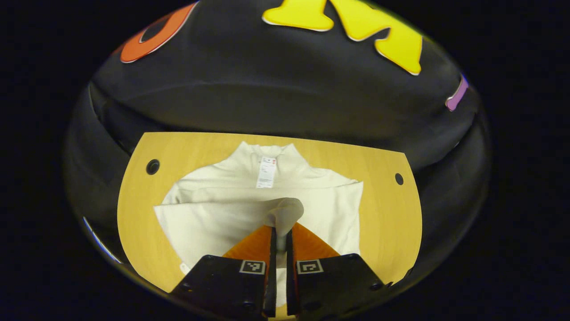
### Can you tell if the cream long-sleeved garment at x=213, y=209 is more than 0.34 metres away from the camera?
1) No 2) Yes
1

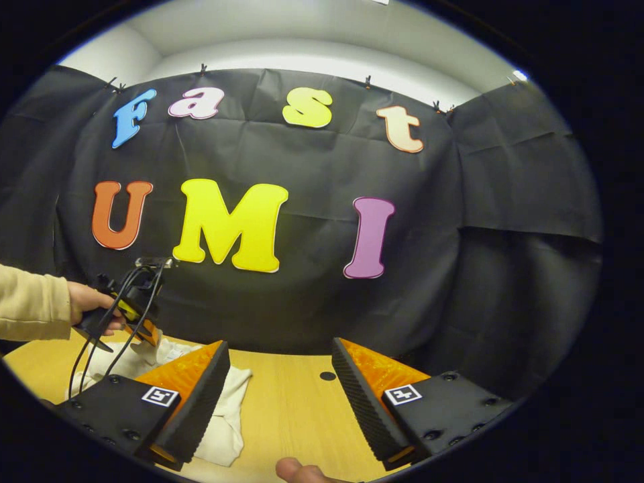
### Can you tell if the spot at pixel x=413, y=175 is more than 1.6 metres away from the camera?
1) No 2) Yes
1

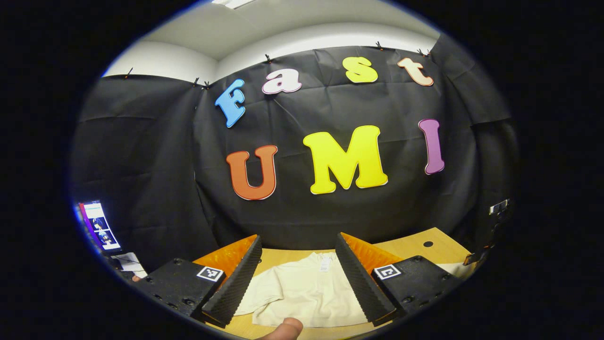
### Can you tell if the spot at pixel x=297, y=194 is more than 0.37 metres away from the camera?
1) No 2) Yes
2

